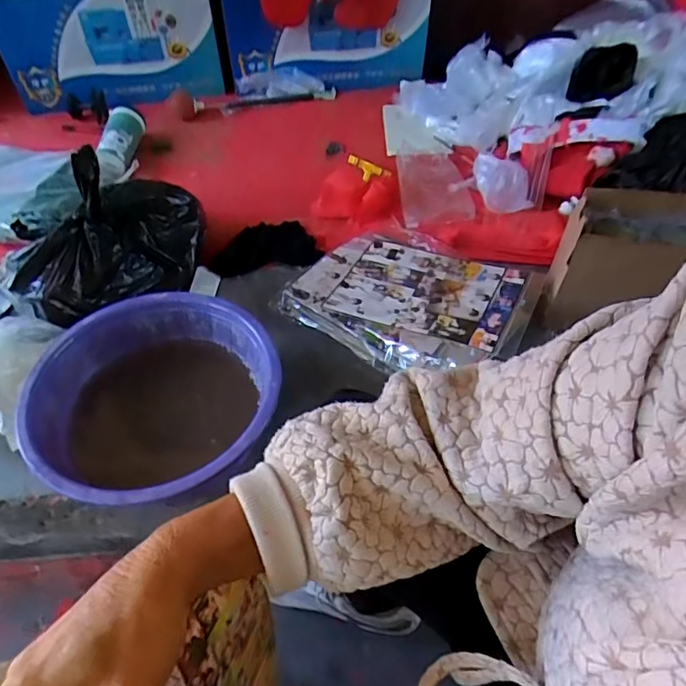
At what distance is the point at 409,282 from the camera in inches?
31.18

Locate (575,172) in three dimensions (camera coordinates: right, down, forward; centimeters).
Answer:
(43.7, -32.0, 100.3)

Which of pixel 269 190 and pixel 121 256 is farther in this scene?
pixel 269 190

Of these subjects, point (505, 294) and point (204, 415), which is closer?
point (204, 415)

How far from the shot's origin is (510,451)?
27.3 cm

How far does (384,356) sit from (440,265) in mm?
187

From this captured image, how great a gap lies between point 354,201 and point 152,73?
1.987 ft

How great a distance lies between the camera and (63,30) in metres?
1.097

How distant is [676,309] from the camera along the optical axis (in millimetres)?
212

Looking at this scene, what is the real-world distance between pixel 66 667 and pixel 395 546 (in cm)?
16.5

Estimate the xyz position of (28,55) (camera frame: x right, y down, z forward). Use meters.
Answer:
(-0.667, -0.610, 1.136)

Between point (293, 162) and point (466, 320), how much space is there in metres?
0.566

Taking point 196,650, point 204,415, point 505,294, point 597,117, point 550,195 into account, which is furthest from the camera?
point 597,117

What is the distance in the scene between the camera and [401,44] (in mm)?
1117

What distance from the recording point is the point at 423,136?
111.7 centimetres

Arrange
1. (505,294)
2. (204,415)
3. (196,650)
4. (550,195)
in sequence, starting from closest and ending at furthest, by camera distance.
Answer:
(196,650) → (204,415) → (505,294) → (550,195)

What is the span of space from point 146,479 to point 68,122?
0.901 meters

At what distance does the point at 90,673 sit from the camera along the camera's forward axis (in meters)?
0.227

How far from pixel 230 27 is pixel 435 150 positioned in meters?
0.481

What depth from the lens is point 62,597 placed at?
0.720 meters

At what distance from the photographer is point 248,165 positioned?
1105mm

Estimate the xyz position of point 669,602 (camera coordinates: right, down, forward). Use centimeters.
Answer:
(10.9, 8.7, 17.9)

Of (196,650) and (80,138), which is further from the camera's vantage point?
(80,138)
